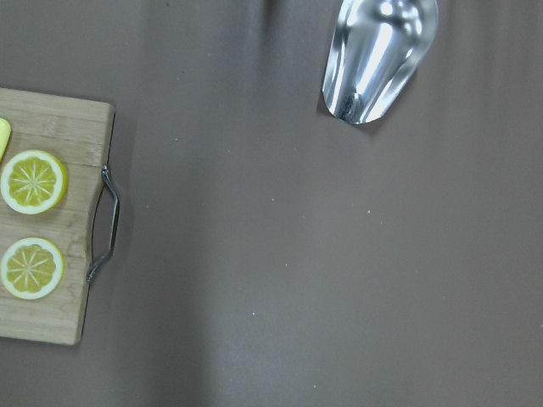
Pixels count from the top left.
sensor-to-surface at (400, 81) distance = 40 centimetres
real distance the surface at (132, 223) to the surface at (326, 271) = 21 centimetres
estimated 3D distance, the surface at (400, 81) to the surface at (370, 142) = 7 centimetres
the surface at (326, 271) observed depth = 41 centimetres
